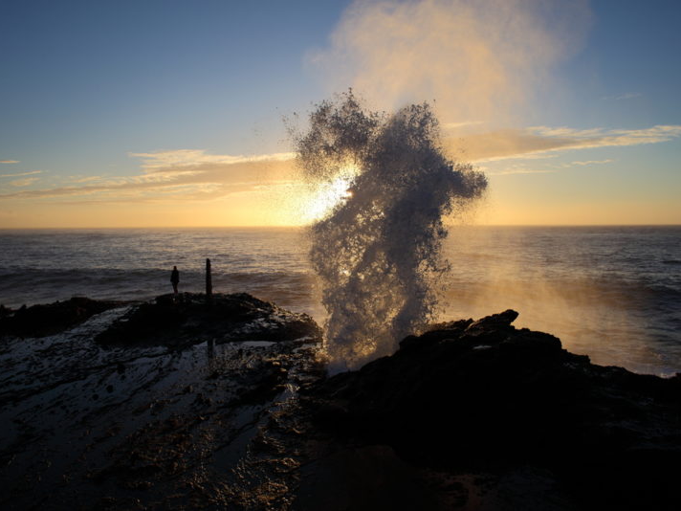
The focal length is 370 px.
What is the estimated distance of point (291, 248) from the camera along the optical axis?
71720 mm

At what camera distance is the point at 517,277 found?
3313 centimetres

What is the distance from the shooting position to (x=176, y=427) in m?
7.72

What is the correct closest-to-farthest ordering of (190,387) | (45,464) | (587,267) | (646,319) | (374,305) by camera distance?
(45,464)
(190,387)
(374,305)
(646,319)
(587,267)

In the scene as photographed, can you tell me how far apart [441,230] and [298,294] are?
50.6 feet

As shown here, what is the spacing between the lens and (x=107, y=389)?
9532 mm

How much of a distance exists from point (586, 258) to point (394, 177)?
48.1 meters

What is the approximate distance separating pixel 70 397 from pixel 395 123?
11503mm

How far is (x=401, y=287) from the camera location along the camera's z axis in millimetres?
11495

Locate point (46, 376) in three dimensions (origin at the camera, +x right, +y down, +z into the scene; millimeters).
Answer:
(-8157, 3358, 10521)

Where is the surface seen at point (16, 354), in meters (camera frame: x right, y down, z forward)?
(-10.67, 3.26, 12.51)

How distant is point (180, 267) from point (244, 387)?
35489mm

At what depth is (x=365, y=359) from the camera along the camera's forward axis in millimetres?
10974

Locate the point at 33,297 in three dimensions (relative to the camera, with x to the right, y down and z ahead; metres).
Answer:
(-20.57, 2.79, 25.47)

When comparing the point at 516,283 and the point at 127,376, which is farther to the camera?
the point at 516,283

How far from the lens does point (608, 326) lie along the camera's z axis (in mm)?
17474

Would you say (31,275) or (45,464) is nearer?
(45,464)

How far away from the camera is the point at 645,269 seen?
37052mm

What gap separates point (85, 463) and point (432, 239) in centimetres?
975

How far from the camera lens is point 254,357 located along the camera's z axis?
11.9m

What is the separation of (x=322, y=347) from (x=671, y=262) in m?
49.1

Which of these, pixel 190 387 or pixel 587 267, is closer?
pixel 190 387

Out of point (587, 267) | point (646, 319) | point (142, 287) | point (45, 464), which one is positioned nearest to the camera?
point (45, 464)
